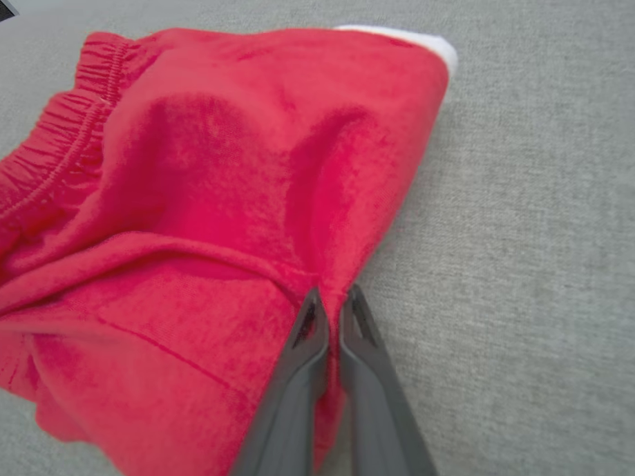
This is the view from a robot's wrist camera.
Prompt: From this vantage point, how far off is the red cloth at x=197, y=216 (millimeters)? Tell me briefly.
Response: Around 130 millimeters.

Prompt: From this vantage point, how far off is pixel x=461, y=126 (millimeters)? Tell me briefly.
Response: Around 133 millimeters.

Prompt: From this vantage point, how far off is pixel x=227, y=100 (millimeters)? Tell me briefly.
Response: Around 110 millimeters.

Prompt: From this vantage point, how far off is pixel x=141, y=207 (millimeters)? Tell me briefly.
Response: Around 133 millimeters.

